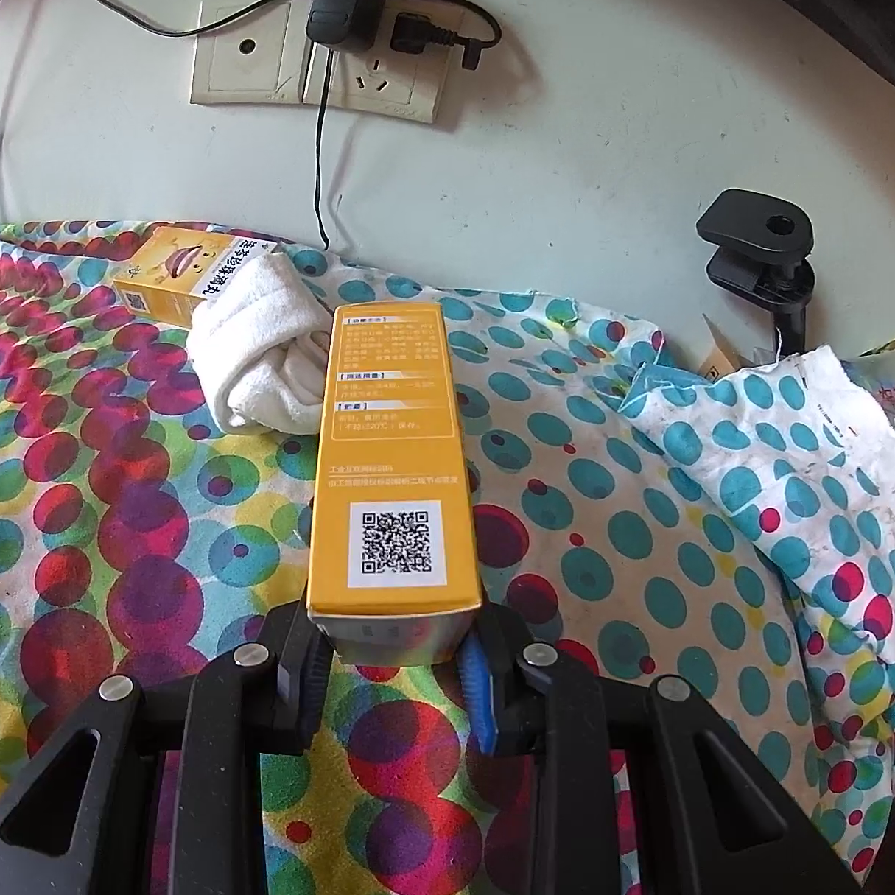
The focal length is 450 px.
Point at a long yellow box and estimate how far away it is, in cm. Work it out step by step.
Pixel: (394, 461)
Edge pixels: (314, 485), (469, 485)
Apparent size = 469 - 314 = 155 px
Physical size ~ 2.9 cm
Distance = focal length * physical size / apparent size = 450 * 2.9 / 155 = 8.4 cm
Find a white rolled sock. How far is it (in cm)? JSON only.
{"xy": [262, 351], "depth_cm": 15.0}
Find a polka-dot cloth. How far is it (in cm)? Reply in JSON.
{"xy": [25, 507], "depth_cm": 13.4}
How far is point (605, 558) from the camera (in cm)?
16.8
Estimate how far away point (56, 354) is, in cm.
19.6
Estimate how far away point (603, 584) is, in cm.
16.0
